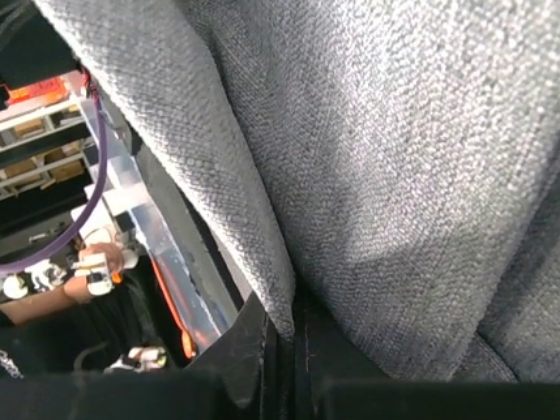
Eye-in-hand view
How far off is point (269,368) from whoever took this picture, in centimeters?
9.4
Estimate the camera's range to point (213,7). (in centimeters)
12.1
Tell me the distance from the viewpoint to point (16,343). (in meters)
0.958
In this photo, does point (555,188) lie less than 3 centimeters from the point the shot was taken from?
no
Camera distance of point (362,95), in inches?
3.6
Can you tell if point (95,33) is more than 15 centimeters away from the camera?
no
